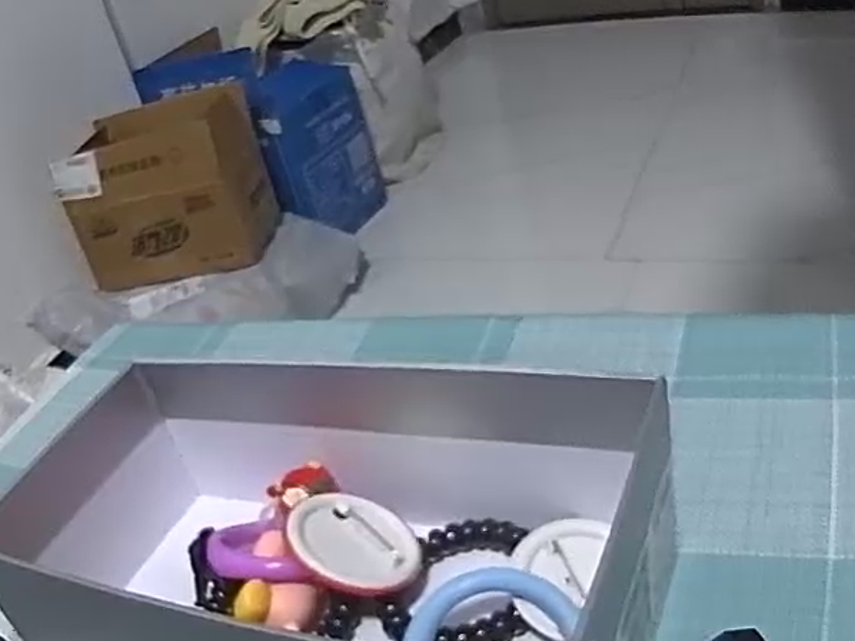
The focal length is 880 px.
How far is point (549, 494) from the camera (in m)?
0.25
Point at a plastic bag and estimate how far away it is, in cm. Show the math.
Location: (306, 275)
Edges: (38, 307), (363, 258)
Span in pixels = sqrt((363 - 38)^2 + (307 - 258)^2) = 329 px
Real span ≈ 50.1 cm
Distance from the camera = focal length * real span / span in pixels = 880 * 50.1 / 329 = 134.0 cm
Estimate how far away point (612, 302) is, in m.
1.15
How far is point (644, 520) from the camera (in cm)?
20.0
